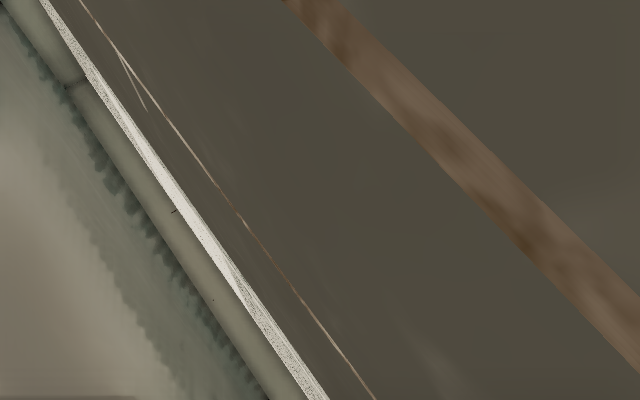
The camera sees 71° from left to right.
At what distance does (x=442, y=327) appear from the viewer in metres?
0.154

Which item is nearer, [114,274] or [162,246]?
[114,274]

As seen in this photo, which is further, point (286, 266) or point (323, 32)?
point (286, 266)

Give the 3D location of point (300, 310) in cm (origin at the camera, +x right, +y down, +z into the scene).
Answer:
(-1.9, 10.9, 44.4)

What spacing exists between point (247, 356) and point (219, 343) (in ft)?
2.393

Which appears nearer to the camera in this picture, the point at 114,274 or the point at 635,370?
the point at 635,370

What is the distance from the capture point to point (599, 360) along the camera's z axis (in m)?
0.092

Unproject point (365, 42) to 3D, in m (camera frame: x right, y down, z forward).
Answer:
(0.010, -0.034, 0.098)

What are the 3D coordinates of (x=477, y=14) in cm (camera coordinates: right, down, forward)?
(2.4, -2.8, 6.9)

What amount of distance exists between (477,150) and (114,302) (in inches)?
12.66

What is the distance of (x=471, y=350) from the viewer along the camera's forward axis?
14.4 centimetres

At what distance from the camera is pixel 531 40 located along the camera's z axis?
0.064 metres

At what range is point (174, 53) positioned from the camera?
263 mm

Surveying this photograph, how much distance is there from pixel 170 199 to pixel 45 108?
1300 millimetres

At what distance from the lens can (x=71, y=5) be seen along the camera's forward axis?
66.1 cm

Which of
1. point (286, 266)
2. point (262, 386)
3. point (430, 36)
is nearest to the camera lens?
point (430, 36)

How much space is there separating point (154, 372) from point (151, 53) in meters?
0.227

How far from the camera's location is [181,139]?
1.531ft

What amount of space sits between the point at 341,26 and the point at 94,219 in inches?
18.69

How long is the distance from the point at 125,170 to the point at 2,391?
2.121m

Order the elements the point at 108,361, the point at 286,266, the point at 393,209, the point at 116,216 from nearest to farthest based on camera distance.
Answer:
the point at 393,209 → the point at 108,361 → the point at 286,266 → the point at 116,216

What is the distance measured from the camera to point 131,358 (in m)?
0.283

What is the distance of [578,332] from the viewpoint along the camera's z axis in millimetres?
93
